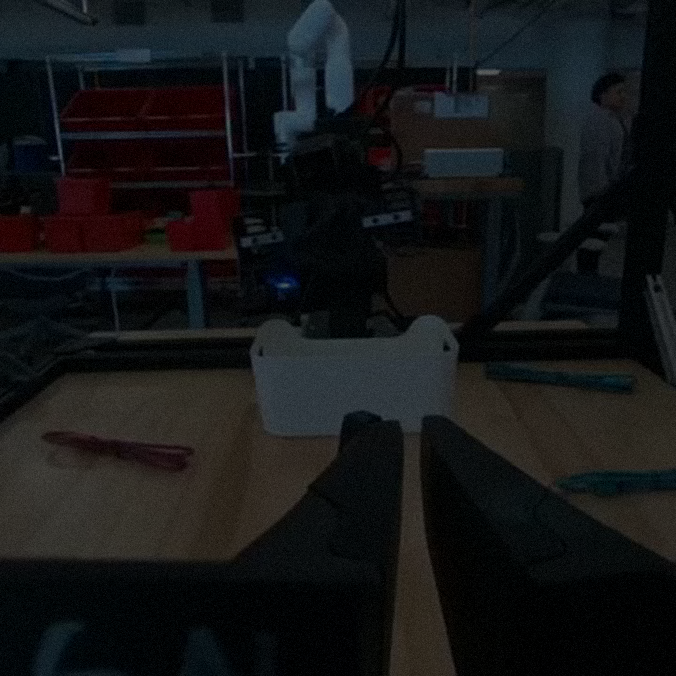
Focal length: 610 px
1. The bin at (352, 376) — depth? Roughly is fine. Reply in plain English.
It's about 55 cm away.
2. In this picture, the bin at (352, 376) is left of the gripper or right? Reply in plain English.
The bin at (352, 376)? left.
